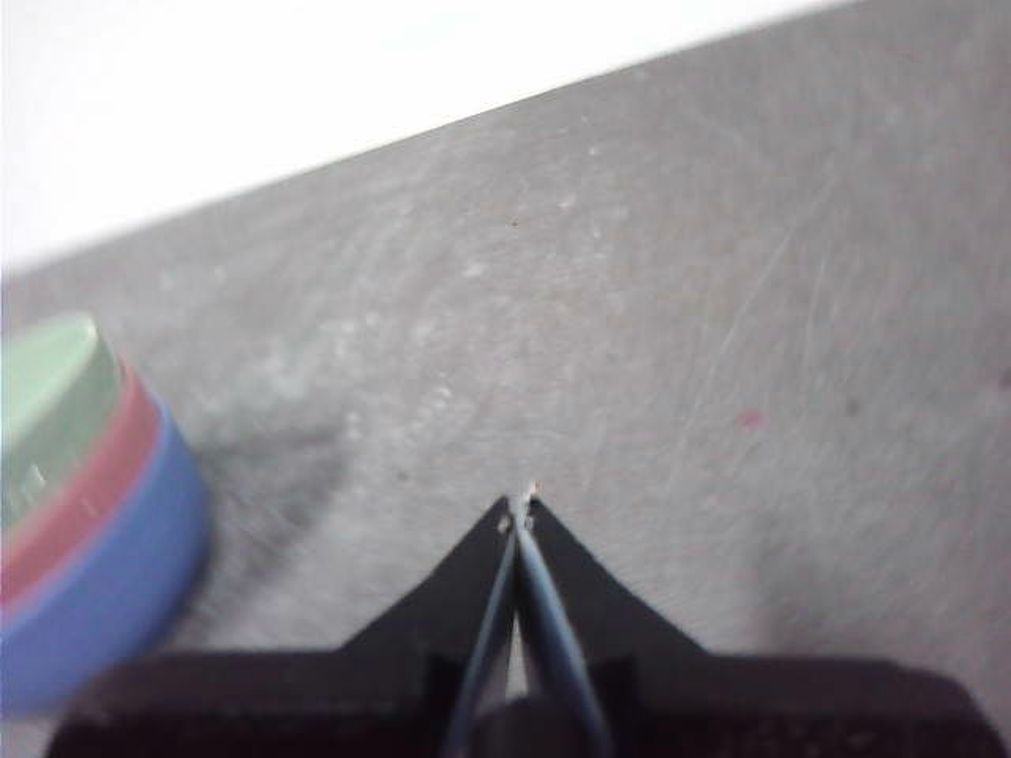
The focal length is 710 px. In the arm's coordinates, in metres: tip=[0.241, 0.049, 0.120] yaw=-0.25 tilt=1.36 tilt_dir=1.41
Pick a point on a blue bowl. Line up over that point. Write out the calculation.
Blue bowl: at (103, 608)
Going straight down, the gripper lands: below the picture
Error right in the picture ≈ -0.181 m
Error up in the picture ≈ 0.069 m
Picture right, in the arm's axes = (cos(yaw), sin(yaw)) = (cos(-0.25), sin(-0.25)) = (0.969, -0.247)
Picture up, in the arm's axes = (-sin(yaw), cos(yaw)) = (0.247, 0.969)
Move = error right · picture right + error up · picture up = -0.181 · (0.969, -0.247) + 0.069 · (0.247, 0.969) = (-0.158, 0.112) m
New position = tip + move = (0.241, 0.049) + (-0.158, 0.112) = (0.083, 0.161) m
Length of the move = √((-0.158)² + 0.112²) = 0.194 m
Lined up before the move (within 0.02 m)? 0.194 ≥ 0.02, so no
